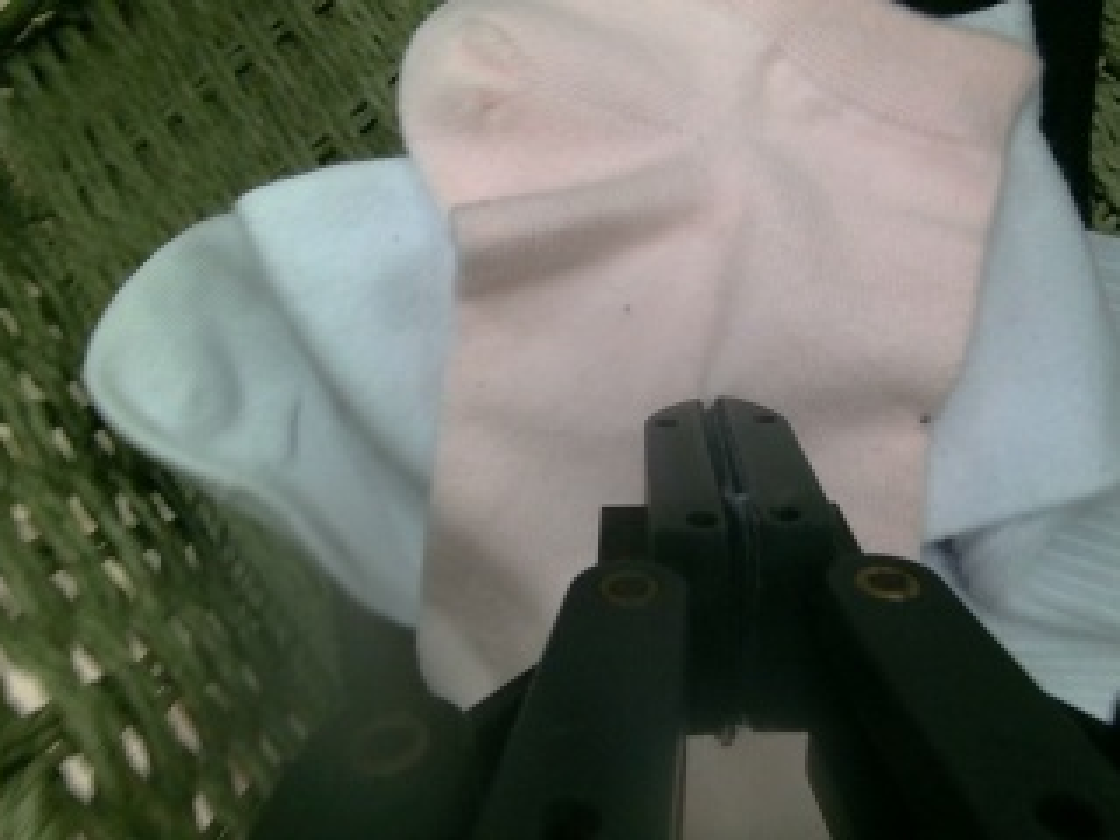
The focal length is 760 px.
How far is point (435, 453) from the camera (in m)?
0.11
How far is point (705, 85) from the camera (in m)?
0.12
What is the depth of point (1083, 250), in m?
0.12
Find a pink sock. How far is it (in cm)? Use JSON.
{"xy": [712, 166], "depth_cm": 12.2}
